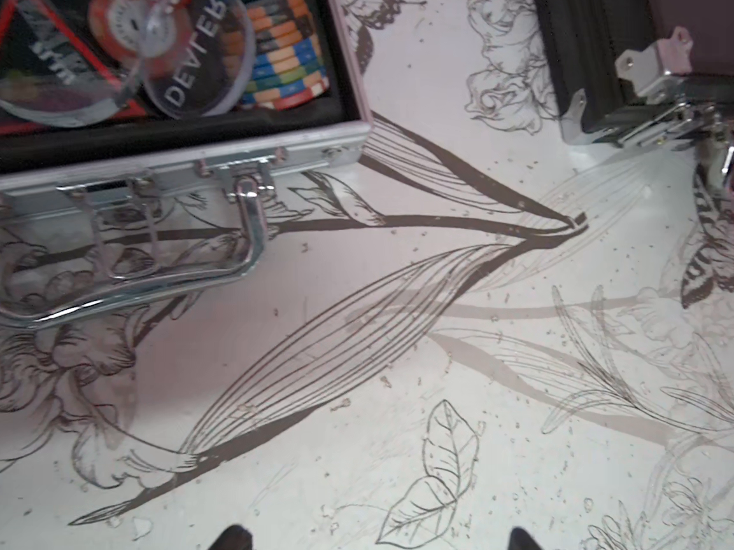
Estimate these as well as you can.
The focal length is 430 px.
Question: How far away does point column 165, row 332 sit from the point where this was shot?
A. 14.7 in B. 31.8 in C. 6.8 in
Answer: C

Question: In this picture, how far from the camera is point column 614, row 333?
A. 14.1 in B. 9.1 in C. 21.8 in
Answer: B

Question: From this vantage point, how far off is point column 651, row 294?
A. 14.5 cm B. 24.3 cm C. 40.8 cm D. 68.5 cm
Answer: B

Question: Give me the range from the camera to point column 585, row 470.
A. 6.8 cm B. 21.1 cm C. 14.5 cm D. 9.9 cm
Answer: B

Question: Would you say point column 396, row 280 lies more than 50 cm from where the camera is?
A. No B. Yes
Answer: A

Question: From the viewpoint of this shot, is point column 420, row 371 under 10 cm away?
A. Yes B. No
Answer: B

